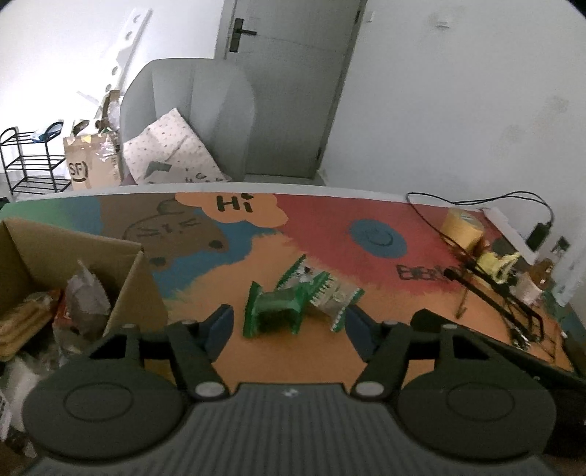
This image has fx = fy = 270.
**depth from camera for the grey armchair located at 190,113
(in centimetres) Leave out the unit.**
81.9

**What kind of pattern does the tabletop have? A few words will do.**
Multicoloured patches, like a map

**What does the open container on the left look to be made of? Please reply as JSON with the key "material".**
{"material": "cardboard"}

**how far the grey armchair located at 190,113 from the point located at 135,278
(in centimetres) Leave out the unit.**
86.5

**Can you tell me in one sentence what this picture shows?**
A black gripper reaches over a colourful table holding two small green-trimmed packets, with an open box on the left, cables and assorted items on the right, and a grey chair and door behind.

